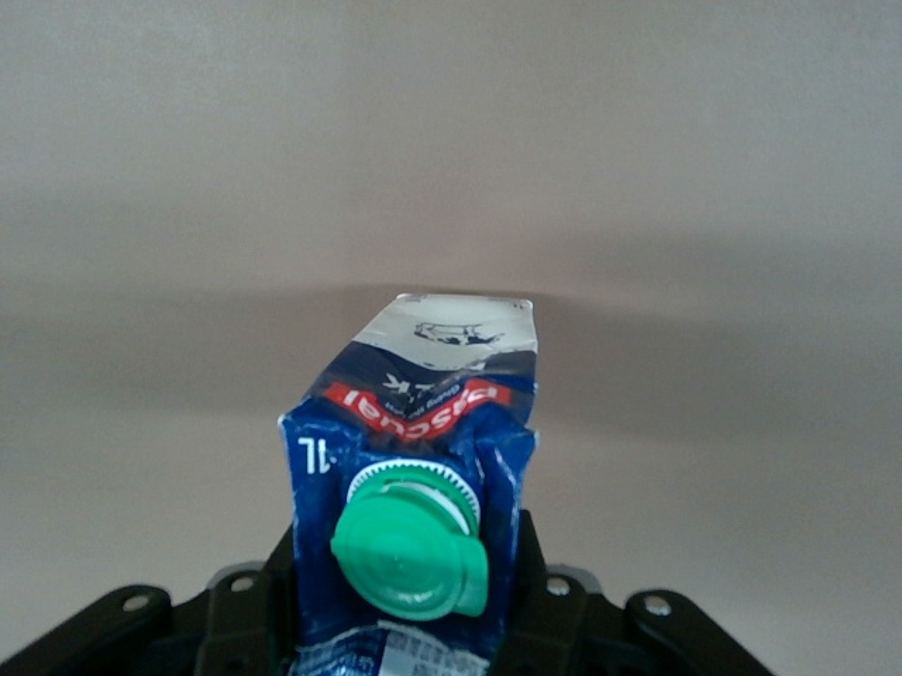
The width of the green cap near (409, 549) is 0.032 m.
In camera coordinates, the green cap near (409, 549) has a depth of 0.113 m.
